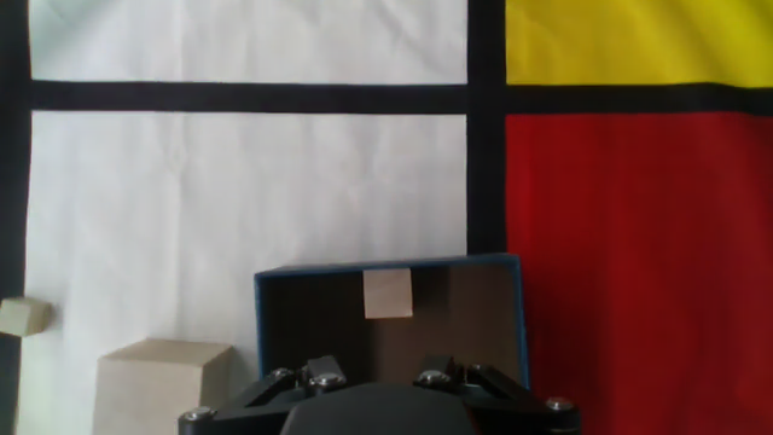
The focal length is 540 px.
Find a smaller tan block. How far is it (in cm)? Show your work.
Pixel: (22, 317)
Edges: (27, 297), (27, 335)
Span in pixels = 335 - 297 = 38 px
Real span ≈ 2.3 cm
Depth = focal length · real span / span in pixels = 540 · 2.3 / 38 = 32.7 cm
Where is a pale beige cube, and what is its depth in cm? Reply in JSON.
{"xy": [163, 381], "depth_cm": 28.9}
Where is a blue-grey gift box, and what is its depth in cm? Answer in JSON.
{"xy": [277, 317], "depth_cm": 33.5}
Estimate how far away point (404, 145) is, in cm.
35.4
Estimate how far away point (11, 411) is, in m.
0.34
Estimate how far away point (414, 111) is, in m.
0.36
